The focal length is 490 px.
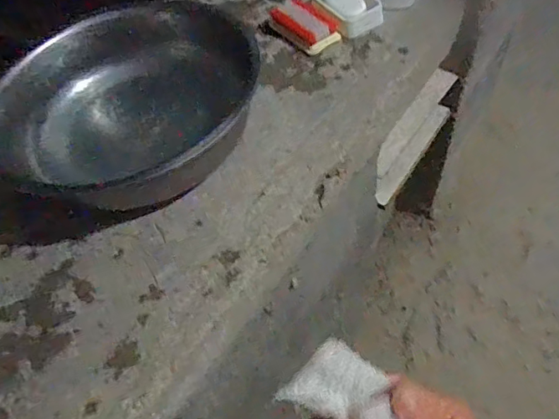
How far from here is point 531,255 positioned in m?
1.288

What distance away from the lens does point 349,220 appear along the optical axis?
2.735 ft

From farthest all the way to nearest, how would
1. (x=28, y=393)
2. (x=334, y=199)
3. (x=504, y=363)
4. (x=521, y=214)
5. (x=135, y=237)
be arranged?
(x=521, y=214), (x=504, y=363), (x=334, y=199), (x=135, y=237), (x=28, y=393)

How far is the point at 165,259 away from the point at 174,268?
0.020 m

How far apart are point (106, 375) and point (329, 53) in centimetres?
56.1

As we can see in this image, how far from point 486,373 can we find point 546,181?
0.619 meters

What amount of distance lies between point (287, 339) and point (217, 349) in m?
0.217

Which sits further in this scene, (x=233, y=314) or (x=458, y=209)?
(x=458, y=209)

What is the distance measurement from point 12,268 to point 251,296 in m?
0.309

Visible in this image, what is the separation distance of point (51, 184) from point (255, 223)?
288 millimetres

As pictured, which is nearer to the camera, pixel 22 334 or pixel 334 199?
pixel 22 334

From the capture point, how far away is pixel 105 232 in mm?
667

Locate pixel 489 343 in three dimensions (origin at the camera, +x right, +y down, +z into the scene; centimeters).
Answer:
(53.9, 34.4, 121.9)

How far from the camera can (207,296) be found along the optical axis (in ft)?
1.904

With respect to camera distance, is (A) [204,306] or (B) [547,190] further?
(B) [547,190]

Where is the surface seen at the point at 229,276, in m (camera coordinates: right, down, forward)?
(-0.058, 0.079, 0.590)

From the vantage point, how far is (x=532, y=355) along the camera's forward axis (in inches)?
46.73

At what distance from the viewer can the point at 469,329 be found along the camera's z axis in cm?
124.3

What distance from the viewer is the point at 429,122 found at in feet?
3.227

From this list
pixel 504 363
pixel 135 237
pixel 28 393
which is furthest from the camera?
pixel 504 363

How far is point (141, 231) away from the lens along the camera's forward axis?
0.654m

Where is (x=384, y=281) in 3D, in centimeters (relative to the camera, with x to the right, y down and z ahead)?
(29.5, 20.2, 135.9)

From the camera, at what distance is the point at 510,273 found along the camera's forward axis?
4.204ft
